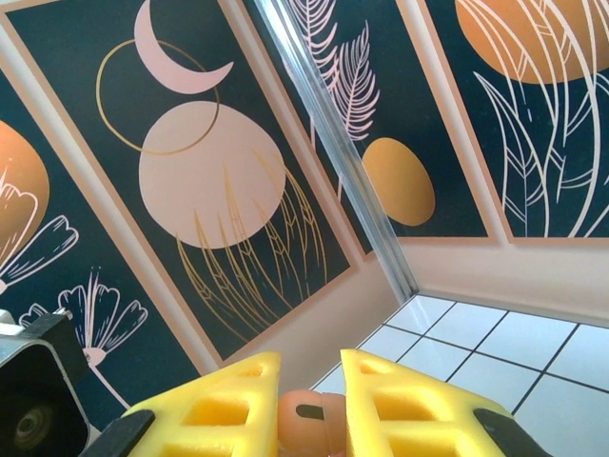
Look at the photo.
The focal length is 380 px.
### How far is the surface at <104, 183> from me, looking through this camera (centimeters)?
57.3 cm

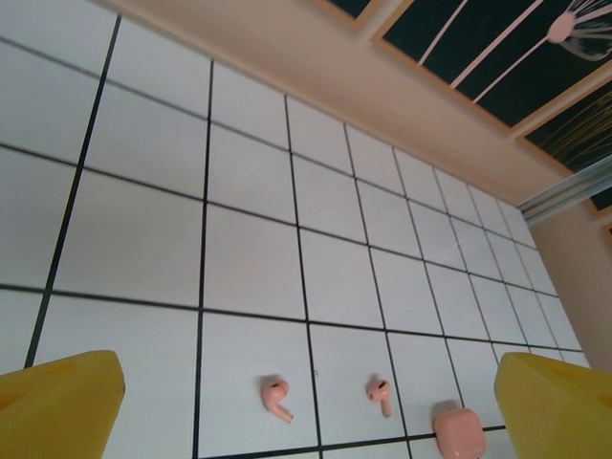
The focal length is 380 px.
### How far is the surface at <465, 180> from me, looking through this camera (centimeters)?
71.3 cm

